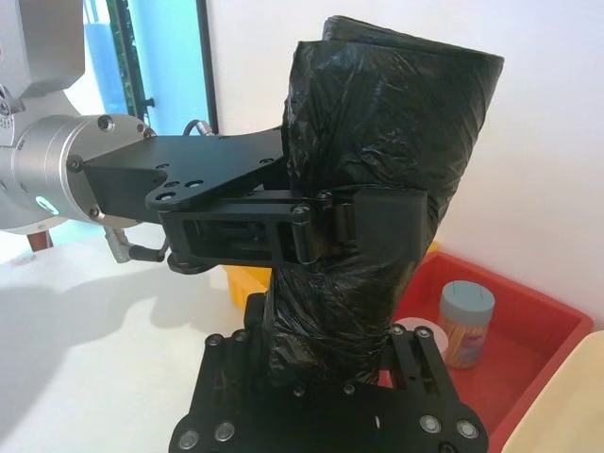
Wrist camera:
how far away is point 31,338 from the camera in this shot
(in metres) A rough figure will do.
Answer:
Approximately 0.44 metres.
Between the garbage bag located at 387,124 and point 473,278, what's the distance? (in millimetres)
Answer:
Around 391 millimetres, point to point.
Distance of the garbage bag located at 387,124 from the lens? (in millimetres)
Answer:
The depth is 87 millimetres.
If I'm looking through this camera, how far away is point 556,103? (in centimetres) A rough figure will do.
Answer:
The camera is 34 centimetres from point 556,103.
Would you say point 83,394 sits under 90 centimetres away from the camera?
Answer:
yes
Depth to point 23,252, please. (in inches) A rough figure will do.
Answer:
It's roughly 24 inches from the lens.
